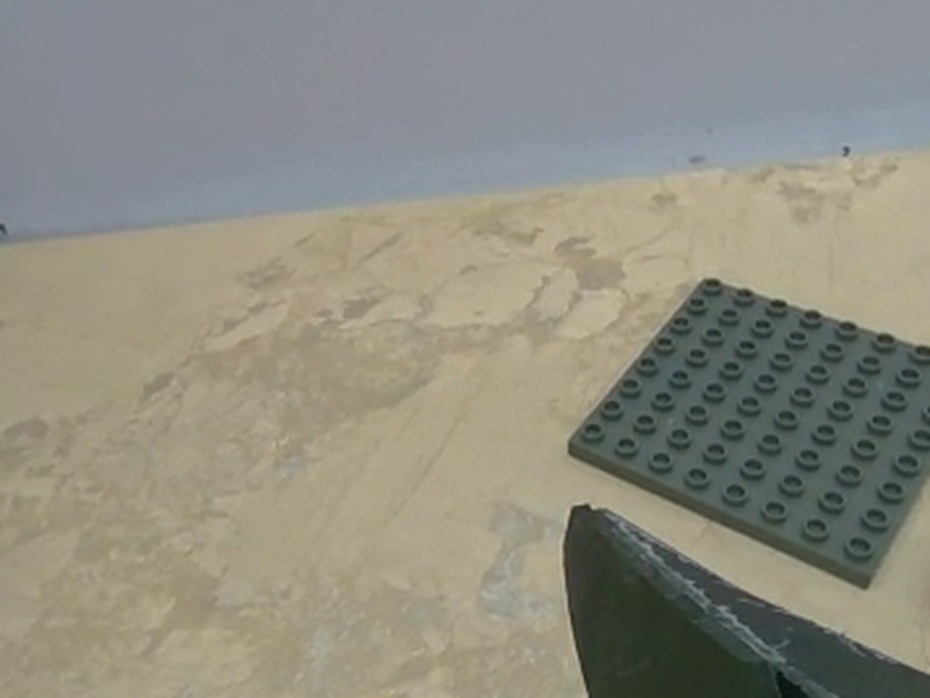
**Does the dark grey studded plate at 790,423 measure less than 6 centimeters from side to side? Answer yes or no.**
No.

